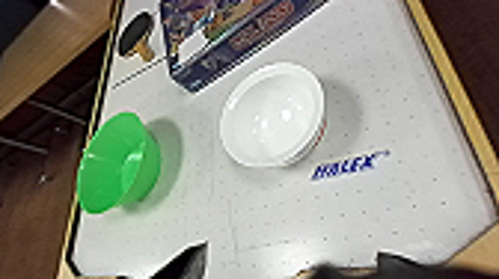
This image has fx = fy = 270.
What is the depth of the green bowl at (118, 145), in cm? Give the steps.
Actual size ≈ 18.7 cm
Opposite edges: (118, 114), (118, 203)
Size in the image = 203 - 114 = 89 px
Distance = focal length · actual size / size in the image = 270 · 18.7 / 89 = 56.7 cm
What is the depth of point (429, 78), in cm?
31.7
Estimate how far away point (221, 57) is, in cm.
49.6
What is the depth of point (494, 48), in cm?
94.4
